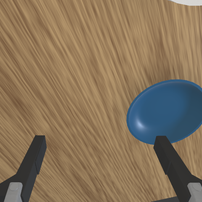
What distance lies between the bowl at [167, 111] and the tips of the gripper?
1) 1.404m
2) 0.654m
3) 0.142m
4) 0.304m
3) 0.142m

